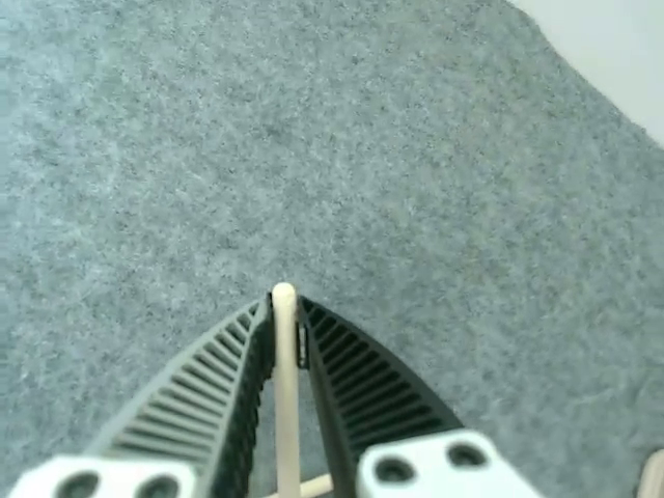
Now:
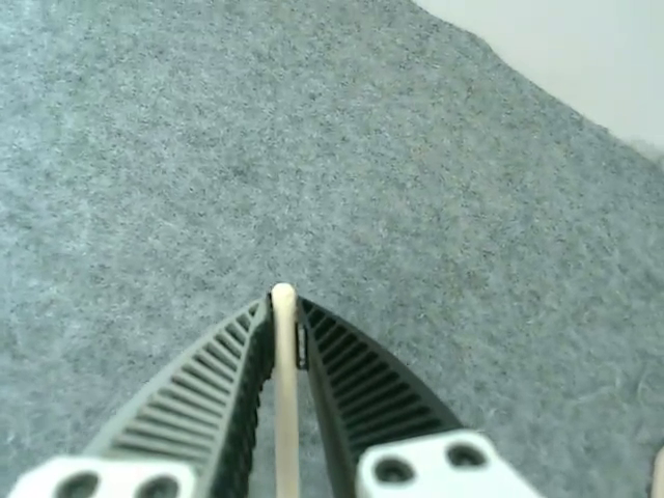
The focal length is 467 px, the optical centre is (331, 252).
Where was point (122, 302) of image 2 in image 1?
[145, 252]
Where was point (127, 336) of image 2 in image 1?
[147, 288]
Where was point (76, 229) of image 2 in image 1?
[103, 172]
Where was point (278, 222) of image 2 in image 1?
[308, 188]
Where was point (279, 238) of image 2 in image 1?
[308, 204]
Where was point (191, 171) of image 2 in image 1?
[225, 125]
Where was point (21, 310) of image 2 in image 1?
[43, 249]
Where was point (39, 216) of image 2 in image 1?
[67, 154]
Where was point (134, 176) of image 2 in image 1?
[166, 123]
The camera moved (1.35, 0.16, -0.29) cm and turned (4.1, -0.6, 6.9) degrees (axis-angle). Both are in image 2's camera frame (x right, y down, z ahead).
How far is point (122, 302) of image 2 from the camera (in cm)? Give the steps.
In image 1: (145, 252)
Lens distortion: small
Corrected for the turn = (145, 252) rotated by (-4.1, 0.6, -6.9) degrees = (153, 307)
Parallax in x = 153 - 122 = 31 px
Pixels from centre = 153 - 331 = -178 px
Depth = (focal length * move right - pixels from centre * move ahead) / parallax = (467 * 1.35 - (-178) * (-0.29)) / 31 = (630.45 - 51.62) / 31 = 578.83 / 31 = 18.7 cm
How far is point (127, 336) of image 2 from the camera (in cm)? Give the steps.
In image 1: (147, 288)
Lens distortion: small
Corrected for the turn = (147, 288) rotated by (-4.1, 0.6, -6.9) degrees = (159, 343)
Parallax in x = 159 - 127 = 32 px
Pixels from centre = 159 - 331 = -172 px
Depth = (focal length * move right - pixels from centre * move ahead) / parallax = (467 * 1.35 - (-172) * (-0.29)) / 32 = (630.45 - 49.88) / 32 = 580.57 / 32 = 18.1 cm
